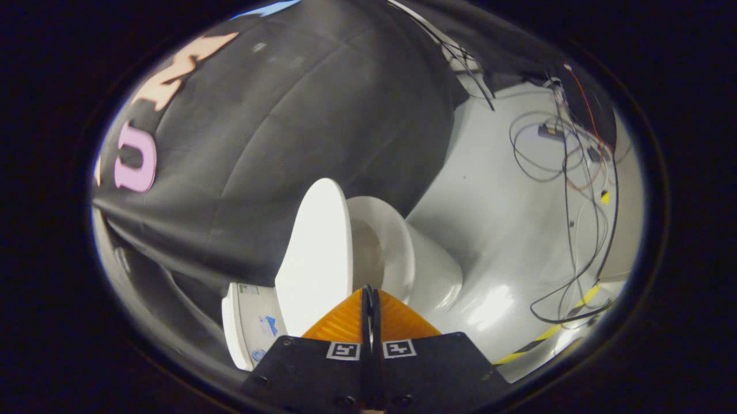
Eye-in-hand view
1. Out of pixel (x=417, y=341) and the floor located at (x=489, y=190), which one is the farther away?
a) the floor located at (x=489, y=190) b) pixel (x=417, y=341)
a
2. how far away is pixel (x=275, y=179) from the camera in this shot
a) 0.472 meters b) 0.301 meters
a
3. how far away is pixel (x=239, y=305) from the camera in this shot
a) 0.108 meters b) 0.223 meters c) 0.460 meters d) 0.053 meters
c
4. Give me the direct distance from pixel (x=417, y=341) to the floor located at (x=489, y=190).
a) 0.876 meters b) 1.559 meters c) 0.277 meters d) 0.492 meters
d
